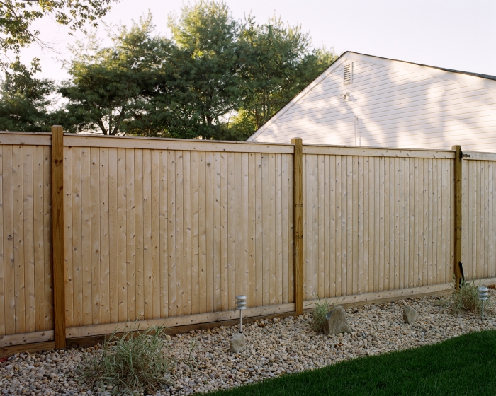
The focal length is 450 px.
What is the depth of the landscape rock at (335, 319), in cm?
457.0
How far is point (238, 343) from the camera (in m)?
4.086
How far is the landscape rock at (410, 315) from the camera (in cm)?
498.4
